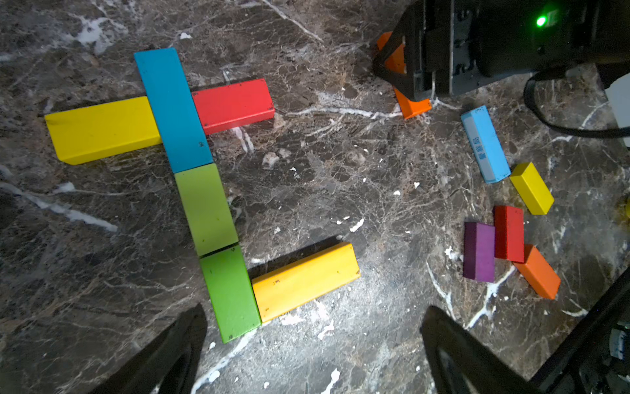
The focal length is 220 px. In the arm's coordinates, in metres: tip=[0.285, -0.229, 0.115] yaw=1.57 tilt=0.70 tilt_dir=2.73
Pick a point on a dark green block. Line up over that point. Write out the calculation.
Dark green block: at (231, 293)
Spot straight below the gripper: (276, 277)
Gap right in the picture: about -0.033 m
Gap up in the picture: about -0.009 m
Picture right, in the arm's axes = (cos(yaw), sin(yaw)) = (cos(1.57), sin(1.57)) = (0.001, 1.000)
Picture up, in the arm's axes = (-sin(yaw), cos(yaw)) = (-1.000, 0.001)
Move = gap right * picture right + gap up * picture up = -0.033 * (0.001, 1.000) + (-0.009) * (-1.000, 0.001) = (0.009, -0.033) m
Target = tip + move = (0.285, -0.229) + (0.009, -0.033) = (0.294, -0.262) m
Distance to move = sqrt(0.009^2 + (-0.033)^2) = 0.034 m
Already lined up (within 0.02 m)? 0.034 >= 0.02, so no
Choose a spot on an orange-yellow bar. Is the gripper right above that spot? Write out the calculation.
Orange-yellow bar: at (305, 281)
Spot straight below the gripper: (276, 277)
Gap right in the picture: about 0.024 m
Gap up in the picture: about -0.005 m
Picture right, in the arm's axes = (cos(yaw), sin(yaw)) = (cos(1.57), sin(1.57)) = (0.001, 1.000)
Picture up, in the arm's axes = (-sin(yaw), cos(yaw)) = (-1.000, 0.001)
Move = gap right * picture right + gap up * picture up = 0.024 * (0.001, 1.000) + (-0.005) * (-1.000, 0.001) = (0.005, 0.024) m
Target = tip + move = (0.285, -0.229) + (0.005, 0.024) = (0.290, -0.205) m
Distance to move = sqrt(0.005^2 + 0.024^2) = 0.025 m
Lined up (within 0.02 m)? 0.025 >= 0.02, so no
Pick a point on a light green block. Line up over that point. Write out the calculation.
Light green block: at (206, 207)
Spot straight below the gripper: (276, 277)
Gap right in the picture: about -0.054 m
Gap up in the picture: about 0.050 m
Picture right, in the arm's axes = (cos(yaw), sin(yaw)) = (cos(1.57), sin(1.57)) = (0.001, 1.000)
Picture up, in the arm's axes = (-sin(yaw), cos(yaw)) = (-1.000, 0.001)
Move = gap right * picture right + gap up * picture up = -0.054 * (0.001, 1.000) + 0.050 * (-1.000, 0.001) = (-0.050, -0.054) m
Target = tip + move = (0.285, -0.229) + (-0.050, -0.054) = (0.235, -0.283) m
Distance to move = sqrt((-0.050)^2 + (-0.054)^2) = 0.074 m
Already lined up (within 0.02 m)? 0.074 >= 0.02, so no
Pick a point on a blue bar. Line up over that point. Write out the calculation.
Blue bar: at (173, 109)
Spot straight below the gripper: (276, 277)
Gap right in the picture: about -0.080 m
Gap up in the picture: about 0.119 m
Picture right, in the arm's axes = (cos(yaw), sin(yaw)) = (cos(1.57), sin(1.57)) = (0.001, 1.000)
Picture up, in the arm's axes = (-sin(yaw), cos(yaw)) = (-1.000, 0.001)
Move = gap right * picture right + gap up * picture up = -0.080 * (0.001, 1.000) + 0.119 * (-1.000, 0.001) = (-0.119, -0.080) m
Target = tip + move = (0.285, -0.229) + (-0.119, -0.080) = (0.166, -0.309) m
Distance to move = sqrt((-0.119)^2 + (-0.080)^2) = 0.143 m
Already lined up (within 0.02 m)? 0.143 >= 0.02, so no
